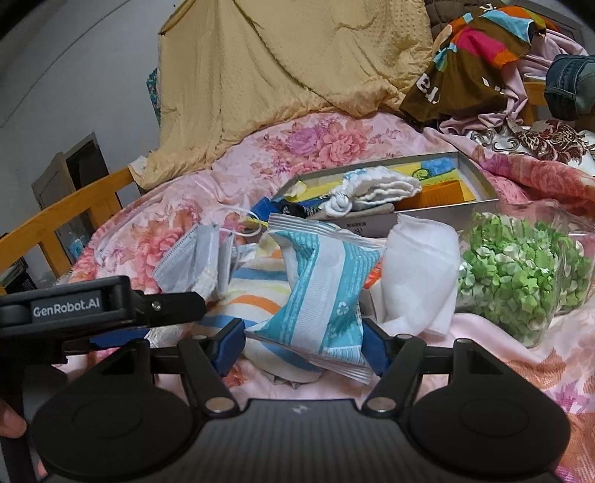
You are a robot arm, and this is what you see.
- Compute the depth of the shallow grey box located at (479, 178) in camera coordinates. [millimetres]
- 340 millimetres
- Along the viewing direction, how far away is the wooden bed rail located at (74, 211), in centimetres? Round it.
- 50 centimetres
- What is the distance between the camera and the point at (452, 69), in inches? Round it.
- 19 inches
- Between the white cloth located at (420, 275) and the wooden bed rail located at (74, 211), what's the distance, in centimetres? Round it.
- 72 centimetres
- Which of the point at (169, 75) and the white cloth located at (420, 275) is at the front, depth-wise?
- The white cloth located at (420, 275)
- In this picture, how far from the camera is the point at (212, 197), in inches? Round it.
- 25 inches
